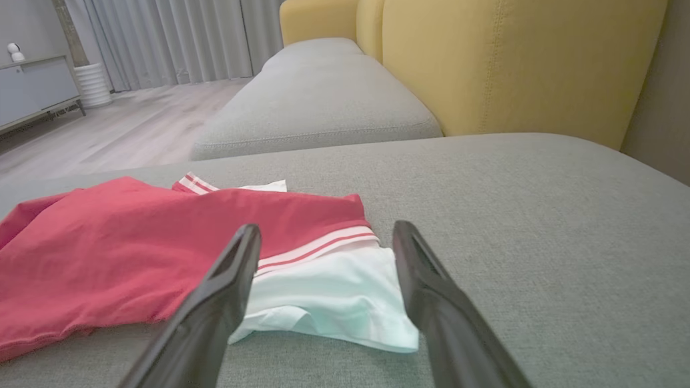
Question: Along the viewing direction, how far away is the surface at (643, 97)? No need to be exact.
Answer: Approximately 24 inches.

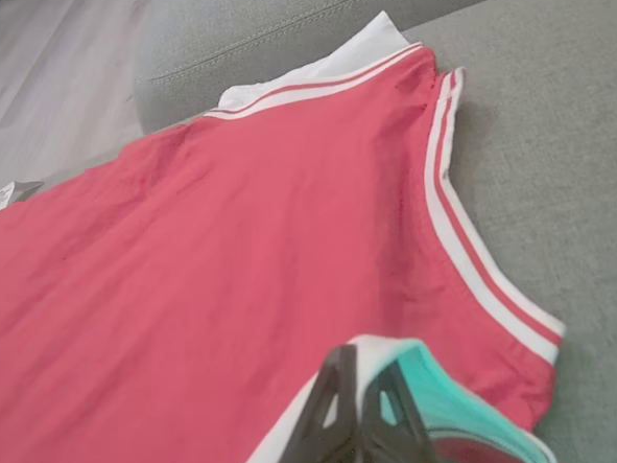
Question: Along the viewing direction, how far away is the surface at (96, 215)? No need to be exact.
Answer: Approximately 14 inches.

